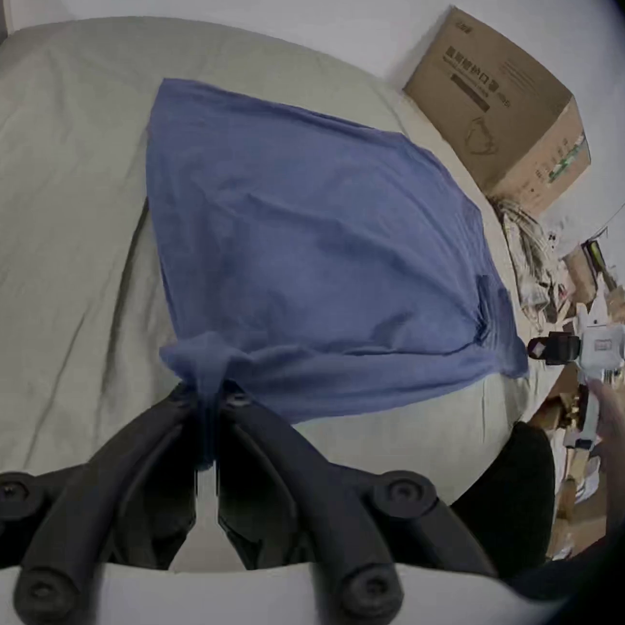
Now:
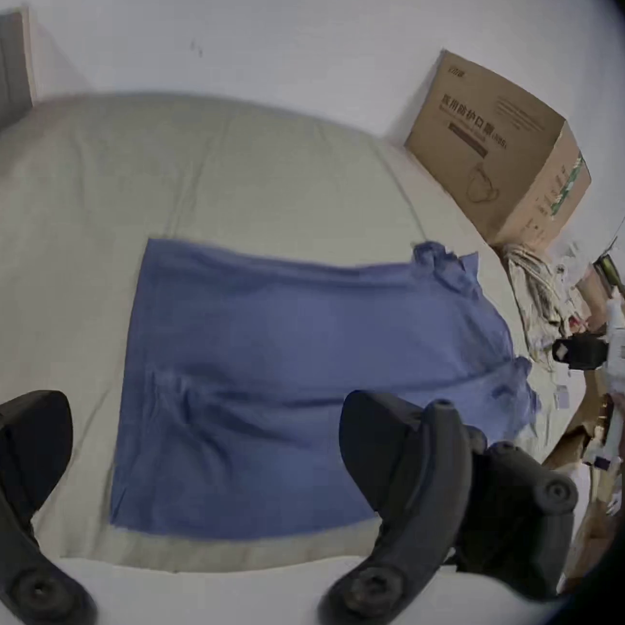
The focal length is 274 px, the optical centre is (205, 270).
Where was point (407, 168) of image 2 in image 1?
[405, 110]
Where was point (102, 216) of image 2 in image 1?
[103, 124]
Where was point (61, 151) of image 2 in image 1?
[43, 69]
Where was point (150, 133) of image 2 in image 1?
[144, 50]
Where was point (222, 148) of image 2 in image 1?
[226, 67]
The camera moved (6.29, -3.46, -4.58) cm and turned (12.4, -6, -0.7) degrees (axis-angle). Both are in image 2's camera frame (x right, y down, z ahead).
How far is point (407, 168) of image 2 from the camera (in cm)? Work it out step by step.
In image 1: (405, 110)
Lens distortion: too large to triangulate
Estimated depth ≈ 75.0 cm
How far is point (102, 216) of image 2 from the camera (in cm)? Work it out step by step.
In image 1: (103, 124)
Lens distortion: too large to triangulate
Estimated depth ≈ 40.2 cm
